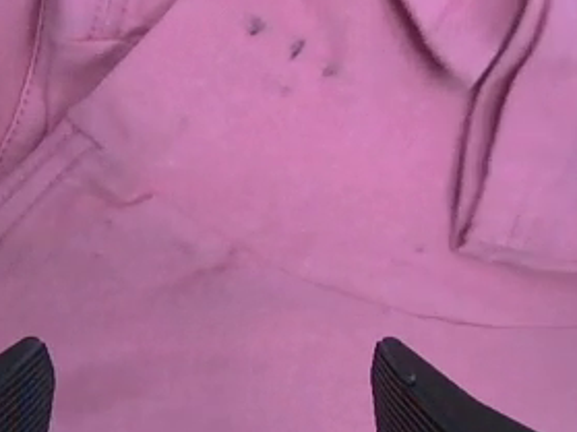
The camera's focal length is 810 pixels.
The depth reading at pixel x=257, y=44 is 0.235 metres.
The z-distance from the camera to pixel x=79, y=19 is 0.217 metres.
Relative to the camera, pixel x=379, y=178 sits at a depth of 0.255 metres.
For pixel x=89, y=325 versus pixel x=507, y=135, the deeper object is pixel x=507, y=135.
